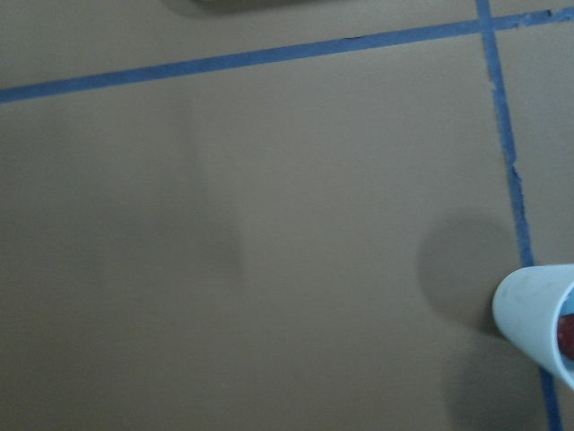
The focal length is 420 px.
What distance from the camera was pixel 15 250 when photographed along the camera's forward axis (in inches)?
11.54

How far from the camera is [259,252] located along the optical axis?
0.972 ft

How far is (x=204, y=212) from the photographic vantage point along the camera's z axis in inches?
11.65

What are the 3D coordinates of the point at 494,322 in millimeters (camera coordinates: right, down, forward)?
(148, 75, 298)

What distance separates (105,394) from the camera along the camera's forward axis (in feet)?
0.959

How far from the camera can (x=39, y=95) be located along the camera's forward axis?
0.295 m

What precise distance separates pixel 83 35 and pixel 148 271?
17.4 cm

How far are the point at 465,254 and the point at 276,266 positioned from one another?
0.443 ft

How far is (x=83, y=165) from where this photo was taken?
29.5cm

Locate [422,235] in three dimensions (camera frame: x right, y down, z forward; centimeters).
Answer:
(9.7, 1.3, 29.9)

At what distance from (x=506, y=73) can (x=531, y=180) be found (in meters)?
0.079

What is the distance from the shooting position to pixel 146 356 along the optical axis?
293 millimetres

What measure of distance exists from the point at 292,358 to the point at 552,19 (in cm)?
31.0

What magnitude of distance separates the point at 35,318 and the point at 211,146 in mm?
173

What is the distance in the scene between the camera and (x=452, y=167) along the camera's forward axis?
30.0cm

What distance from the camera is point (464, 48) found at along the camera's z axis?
301mm

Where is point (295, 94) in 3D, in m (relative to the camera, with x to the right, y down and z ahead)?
(0.006, -0.088, 0.298)

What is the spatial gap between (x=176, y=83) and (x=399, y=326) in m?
0.234
